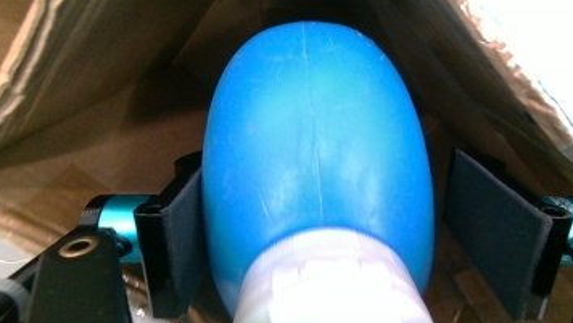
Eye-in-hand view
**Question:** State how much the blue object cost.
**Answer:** Can't tell from the photo

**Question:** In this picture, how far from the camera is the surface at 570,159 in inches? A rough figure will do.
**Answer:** 3 inches

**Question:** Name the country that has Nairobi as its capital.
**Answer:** Kenya

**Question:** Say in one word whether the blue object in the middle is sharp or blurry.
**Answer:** Sharp

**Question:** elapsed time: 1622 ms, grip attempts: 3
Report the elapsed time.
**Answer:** 1622 ms

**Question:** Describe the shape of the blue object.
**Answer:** Rounded oval

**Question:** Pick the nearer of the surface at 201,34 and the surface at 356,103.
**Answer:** the surface at 356,103

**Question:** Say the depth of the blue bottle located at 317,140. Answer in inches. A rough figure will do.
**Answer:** 3 inches

